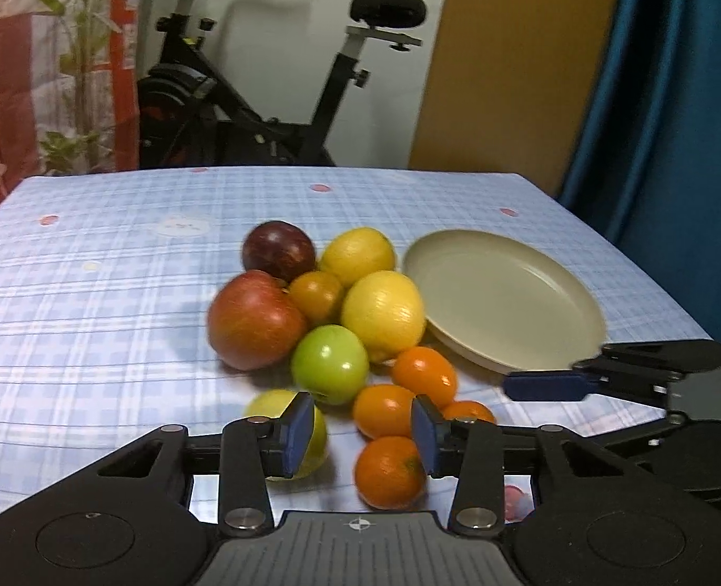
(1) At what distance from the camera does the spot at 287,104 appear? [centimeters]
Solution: 133.2 cm
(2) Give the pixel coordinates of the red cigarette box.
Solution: no red cigarette box in this image
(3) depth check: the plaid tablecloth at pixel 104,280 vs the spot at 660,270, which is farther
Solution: the spot at 660,270
